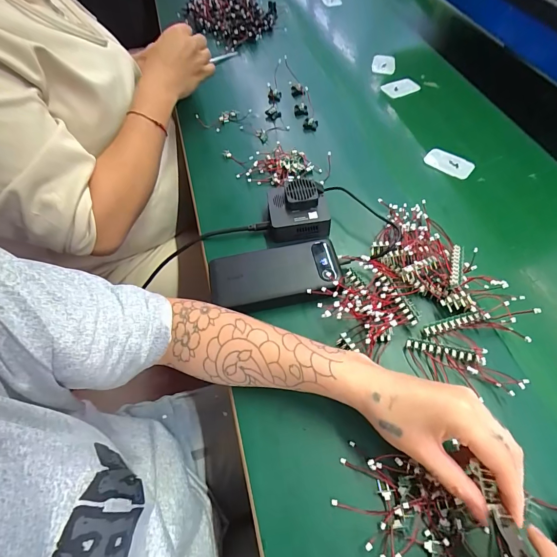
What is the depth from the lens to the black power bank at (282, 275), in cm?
41.8
